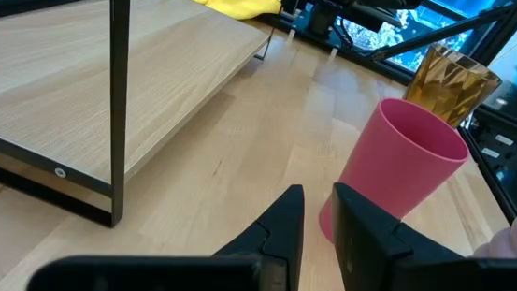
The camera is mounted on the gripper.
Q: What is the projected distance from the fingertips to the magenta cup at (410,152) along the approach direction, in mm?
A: 95 mm.
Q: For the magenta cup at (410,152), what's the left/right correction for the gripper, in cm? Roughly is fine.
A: 7 cm to the right.
